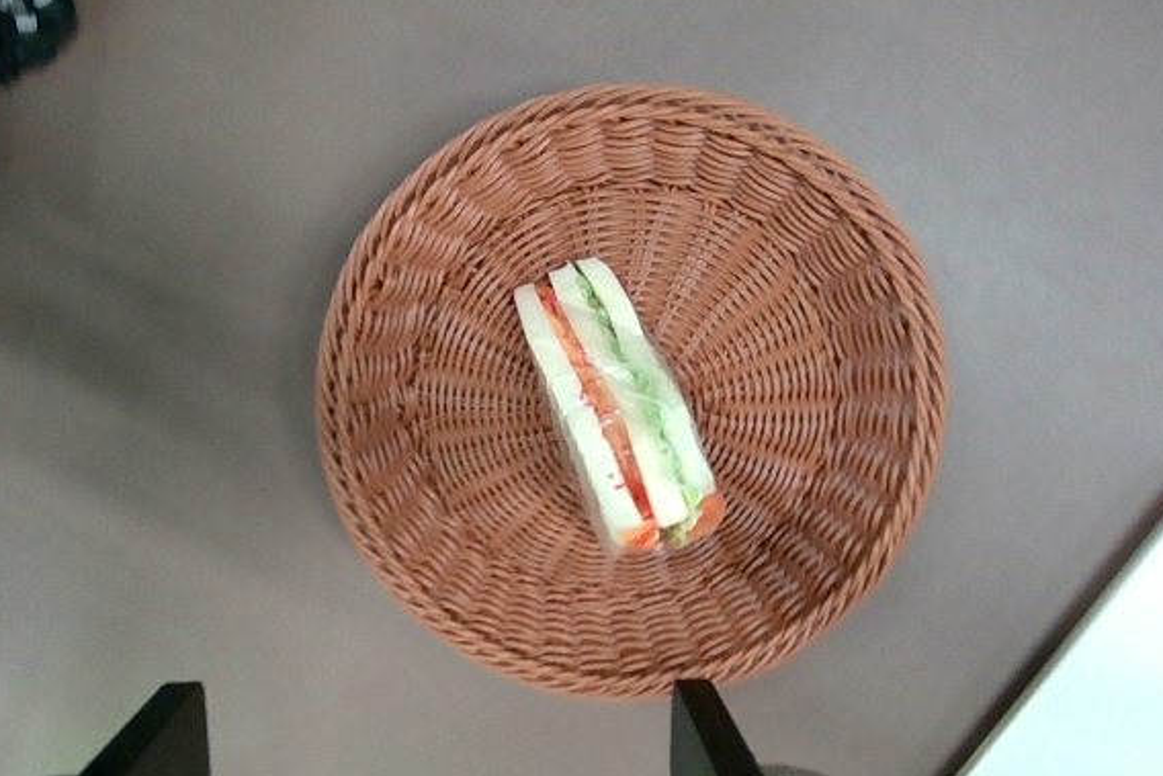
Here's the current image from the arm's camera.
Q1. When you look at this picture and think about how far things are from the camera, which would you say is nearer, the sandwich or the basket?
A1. That's the sandwich.

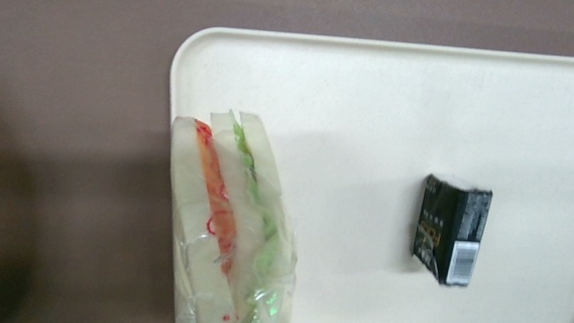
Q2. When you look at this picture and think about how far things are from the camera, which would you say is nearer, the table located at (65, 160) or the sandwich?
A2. That's the sandwich.

